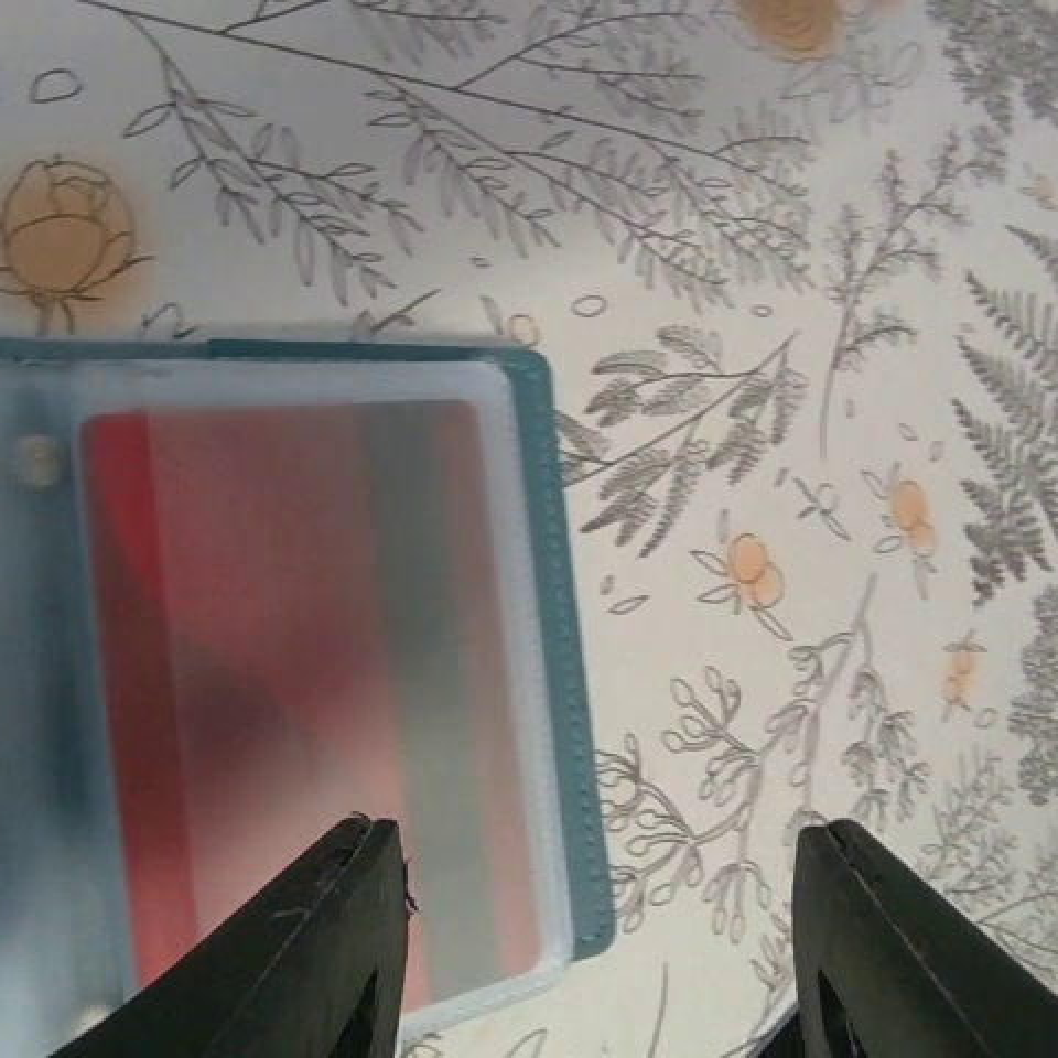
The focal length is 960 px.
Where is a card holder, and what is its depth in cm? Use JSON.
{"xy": [104, 616], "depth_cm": 11.8}
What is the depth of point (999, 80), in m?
0.276
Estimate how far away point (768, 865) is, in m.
0.196
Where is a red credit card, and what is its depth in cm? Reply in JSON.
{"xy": [292, 556], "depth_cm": 13.1}
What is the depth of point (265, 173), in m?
0.146
